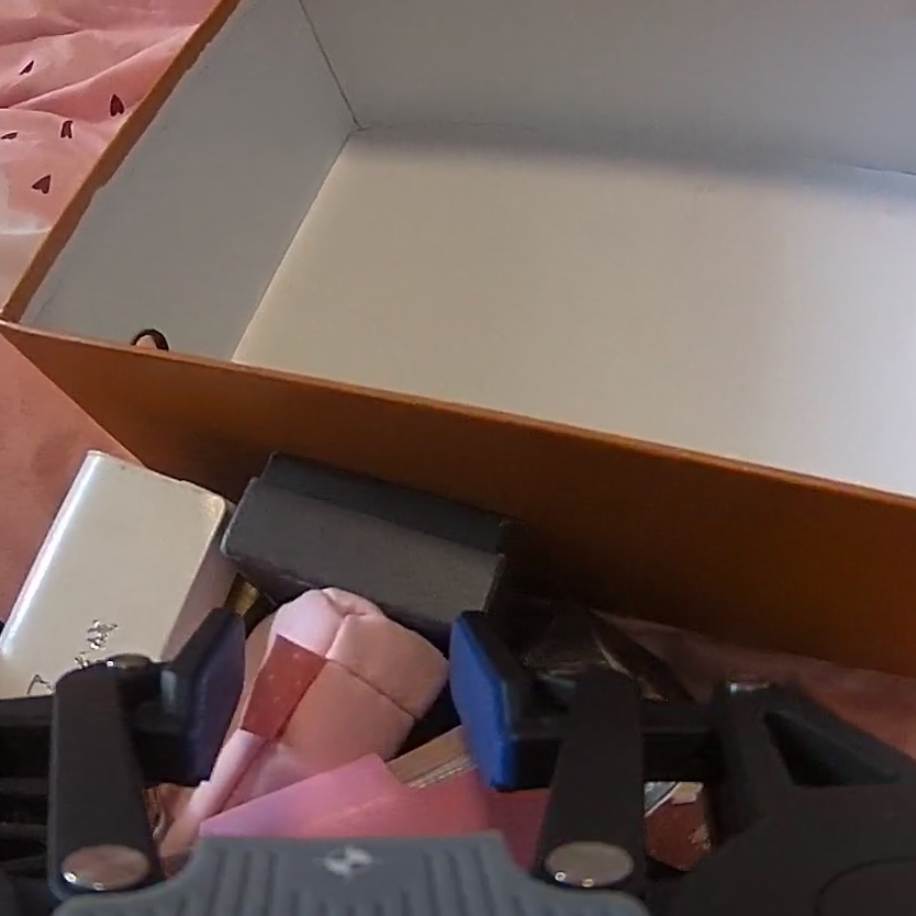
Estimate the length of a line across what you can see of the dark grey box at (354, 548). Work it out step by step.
Actual span ≈ 7.9 cm
Edge pixels: (234, 514), (507, 591)
Span in the image = √((507 - 234)² + (591 - 514)²) = 284 px
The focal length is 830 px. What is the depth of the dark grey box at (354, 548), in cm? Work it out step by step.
Depth = focal length × actual span / span in the image = 830 × 7.9 / 284 = 23.1 cm
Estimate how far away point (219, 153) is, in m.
0.332
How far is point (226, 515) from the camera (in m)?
0.238
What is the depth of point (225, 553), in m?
0.233
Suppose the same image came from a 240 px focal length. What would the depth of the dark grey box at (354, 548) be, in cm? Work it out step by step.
Depth = focal length × actual span / span in the image = 240 × 7.9 / 284 = 6.7 cm
